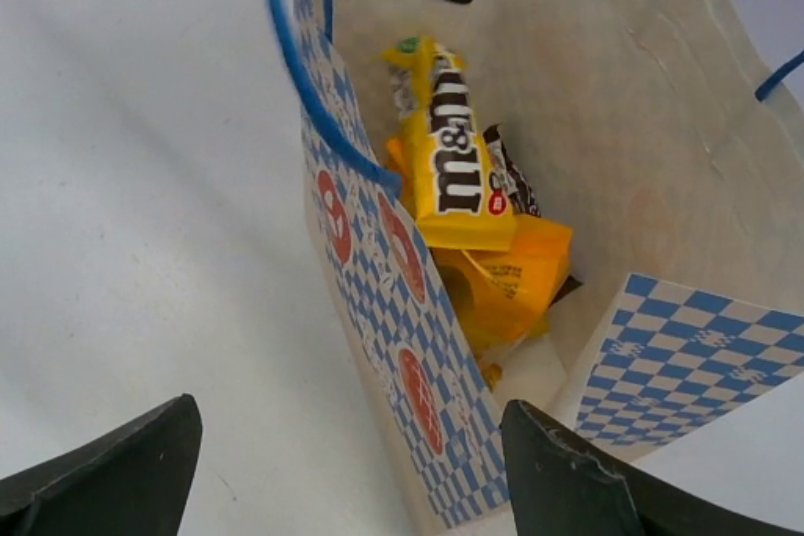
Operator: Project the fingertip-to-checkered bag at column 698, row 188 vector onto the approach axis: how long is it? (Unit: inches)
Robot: approx. 5.8in
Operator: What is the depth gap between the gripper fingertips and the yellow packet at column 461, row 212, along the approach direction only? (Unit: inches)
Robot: approx. 6.4in
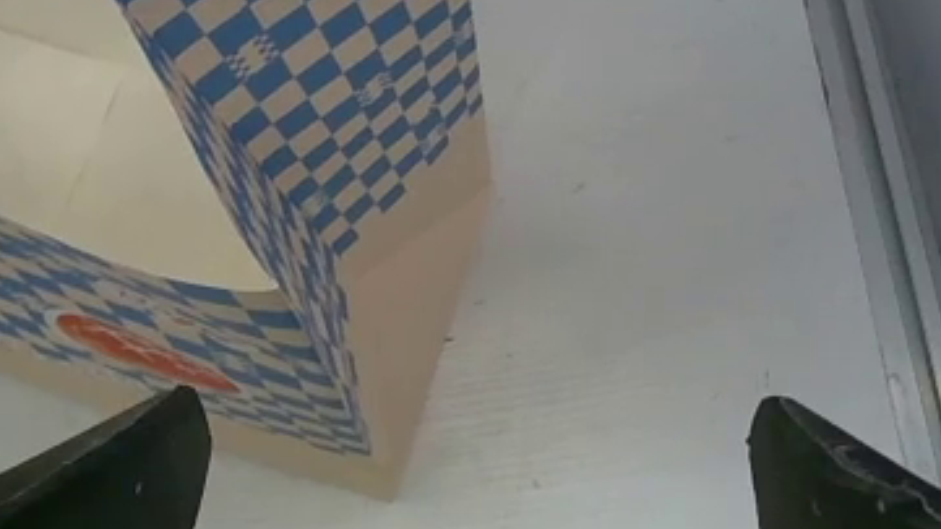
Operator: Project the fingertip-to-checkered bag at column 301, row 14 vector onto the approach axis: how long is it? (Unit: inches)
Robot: approx. 4.8in
